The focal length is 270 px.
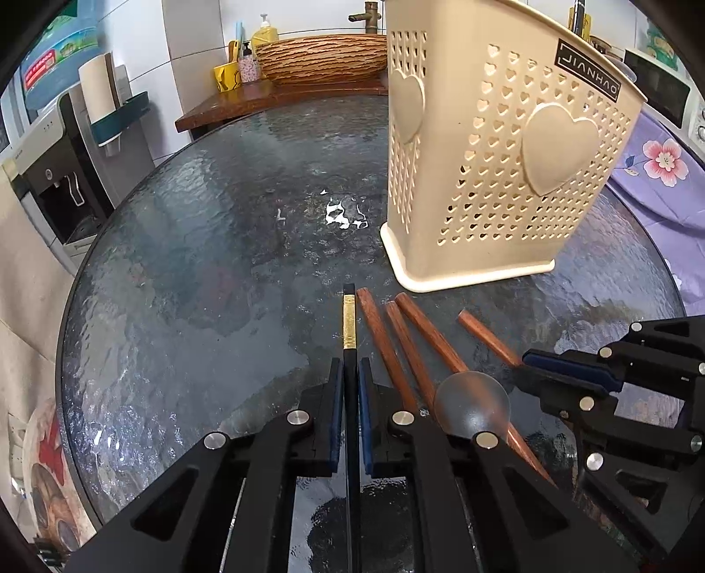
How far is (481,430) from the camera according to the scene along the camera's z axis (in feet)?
0.33

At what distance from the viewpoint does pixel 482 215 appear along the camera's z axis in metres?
0.12

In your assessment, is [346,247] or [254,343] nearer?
[254,343]

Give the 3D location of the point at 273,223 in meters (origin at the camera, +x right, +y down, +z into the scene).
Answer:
(-0.061, -0.057, 0.198)

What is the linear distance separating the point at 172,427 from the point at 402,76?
7.97 inches

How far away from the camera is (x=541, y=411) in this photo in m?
0.11

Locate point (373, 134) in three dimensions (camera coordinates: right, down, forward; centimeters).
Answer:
(2.8, -20.9, 30.3)

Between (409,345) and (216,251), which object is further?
(216,251)

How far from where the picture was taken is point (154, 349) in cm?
13.6

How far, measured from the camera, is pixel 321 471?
0.06 m

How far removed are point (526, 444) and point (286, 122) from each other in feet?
1.51

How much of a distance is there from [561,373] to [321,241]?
0.539 feet

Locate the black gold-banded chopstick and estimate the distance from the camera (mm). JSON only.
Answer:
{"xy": [349, 318], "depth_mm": 145}

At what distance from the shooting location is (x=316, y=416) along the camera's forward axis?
0.264 ft

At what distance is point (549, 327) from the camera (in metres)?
0.14

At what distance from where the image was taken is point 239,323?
0.486ft

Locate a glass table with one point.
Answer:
(198,265)

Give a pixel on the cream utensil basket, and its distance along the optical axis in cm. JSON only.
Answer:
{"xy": [498, 185], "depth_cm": 9.8}

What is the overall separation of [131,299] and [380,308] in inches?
7.33

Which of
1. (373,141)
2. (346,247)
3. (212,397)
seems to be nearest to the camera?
(212,397)
